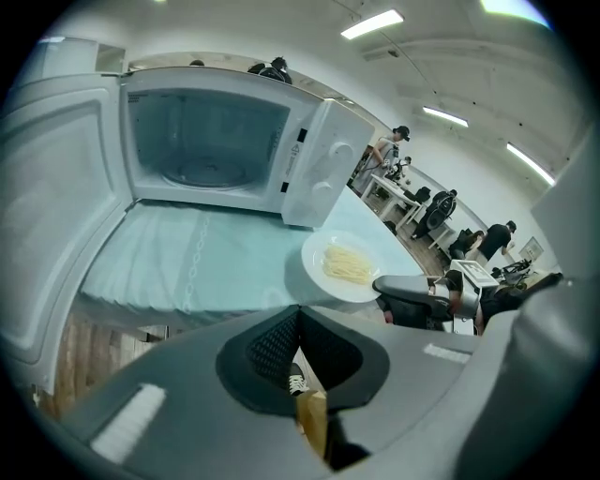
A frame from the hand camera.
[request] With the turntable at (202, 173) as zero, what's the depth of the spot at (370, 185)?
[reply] Approximately 69.4 inches
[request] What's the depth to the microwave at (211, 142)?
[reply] Approximately 13.3 inches
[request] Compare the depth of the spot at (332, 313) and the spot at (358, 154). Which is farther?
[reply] The spot at (358, 154)
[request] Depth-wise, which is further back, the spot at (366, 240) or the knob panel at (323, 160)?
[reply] The spot at (366, 240)
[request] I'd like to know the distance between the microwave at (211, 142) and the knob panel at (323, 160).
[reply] Approximately 14.4 inches
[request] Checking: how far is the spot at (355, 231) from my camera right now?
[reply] Approximately 17.3 inches
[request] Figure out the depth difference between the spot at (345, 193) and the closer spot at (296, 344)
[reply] Approximately 23.1 inches
